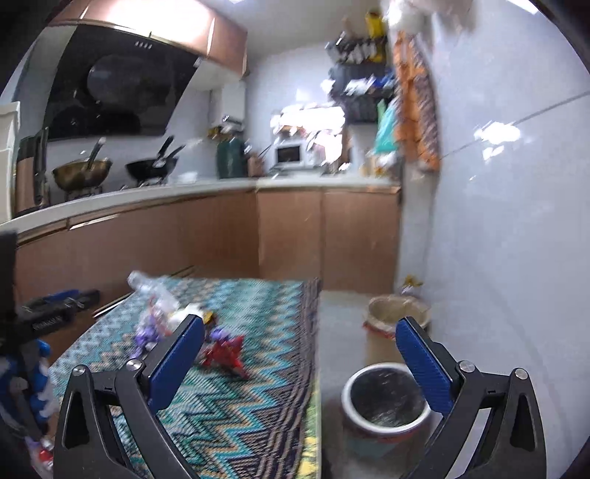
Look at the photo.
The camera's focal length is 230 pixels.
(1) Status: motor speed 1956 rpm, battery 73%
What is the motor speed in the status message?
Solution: 1956 rpm
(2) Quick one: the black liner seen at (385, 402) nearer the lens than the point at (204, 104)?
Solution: Yes.
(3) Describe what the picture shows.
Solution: A gripper's two blue-padded fingers frame a kitchen with brown cabinets, pans on a stove, a zigzag-patterned cloth holding crumpled items, and two bins by a shiny wall.
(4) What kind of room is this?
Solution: A kitchen
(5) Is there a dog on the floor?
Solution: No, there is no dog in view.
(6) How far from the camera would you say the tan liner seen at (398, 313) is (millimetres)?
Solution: 925 mm.
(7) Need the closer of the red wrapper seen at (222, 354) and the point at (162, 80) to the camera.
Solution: The red wrapper seen at (222, 354).
